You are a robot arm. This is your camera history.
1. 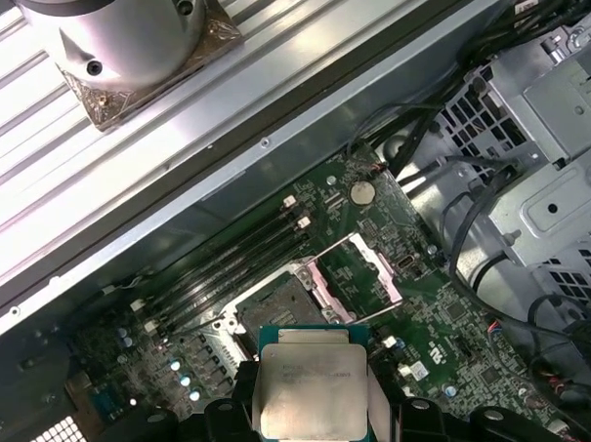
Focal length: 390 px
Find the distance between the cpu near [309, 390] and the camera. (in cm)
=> 15.3 centimeters
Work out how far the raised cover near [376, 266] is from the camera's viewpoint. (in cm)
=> 32.1 centimeters
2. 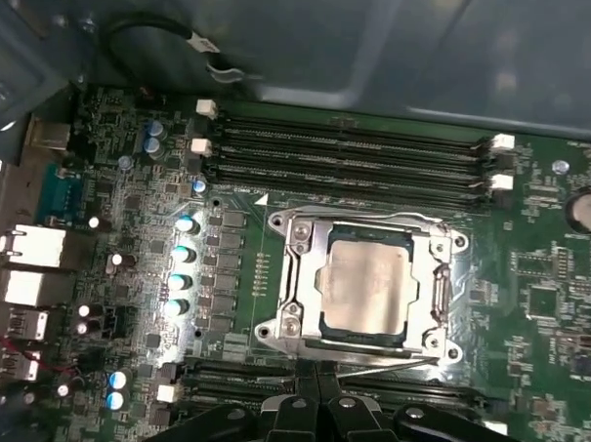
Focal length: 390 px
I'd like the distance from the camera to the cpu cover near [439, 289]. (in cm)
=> 18.9 centimeters
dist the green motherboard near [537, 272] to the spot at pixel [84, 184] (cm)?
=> 23.7 centimeters
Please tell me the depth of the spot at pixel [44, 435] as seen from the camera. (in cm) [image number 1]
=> 24.7 centimeters
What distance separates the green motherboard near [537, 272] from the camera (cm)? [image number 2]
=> 19.8 centimeters
